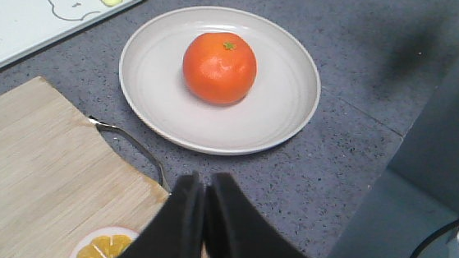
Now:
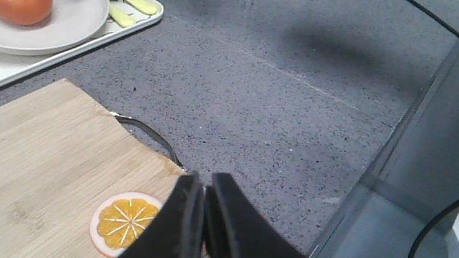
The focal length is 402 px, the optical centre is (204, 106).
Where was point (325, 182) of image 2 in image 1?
[327, 206]
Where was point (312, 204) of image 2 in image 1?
[312, 232]
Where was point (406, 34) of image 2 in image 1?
[423, 15]
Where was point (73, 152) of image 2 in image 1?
[48, 174]
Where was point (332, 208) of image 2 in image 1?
[333, 237]
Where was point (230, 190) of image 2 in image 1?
on the gripper
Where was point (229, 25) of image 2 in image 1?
[228, 1]
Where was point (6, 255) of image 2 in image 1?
out of view
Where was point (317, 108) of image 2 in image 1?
[321, 112]
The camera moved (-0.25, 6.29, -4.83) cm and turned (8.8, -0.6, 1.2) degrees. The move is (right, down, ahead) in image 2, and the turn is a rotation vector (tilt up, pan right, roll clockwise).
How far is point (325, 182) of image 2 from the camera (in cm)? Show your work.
Same point in image 1: (327, 206)
Lens distortion: small
With the camera's turn undone = (327, 206) rotated by (-8.8, 0.6, -1.2) degrees = (341, 272)
Shift in y = 272 - 182 = 90 px
Pixels from centre = 272 - 106 = 166 px
Depth = (focal length * move down - pixels from centre * move ahead) / shift = (402 * 6.29 - 166 * (-4.83)) / 90 = (2528.58 - (-801.78)) / 90 = 3330.36 / 90 = 37.0 cm
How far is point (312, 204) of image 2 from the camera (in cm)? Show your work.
Same point in image 1: (312, 232)
Lens distortion: small
With the camera's turn undone = (312, 232) rotated by (-8.8, 0.6, -1.2) degrees = (327, 302)
Shift in y = 302 - 204 = 98 px
Pixels from centre = 302 - 106 = 196 px
Depth = (focal length * move down - pixels from centre * move ahead) / shift = (402 * 6.29 - 196 * (-4.83)) / 98 = (2528.58 - (-946.68)) / 98 = 3475.26 / 98 = 35.5 cm
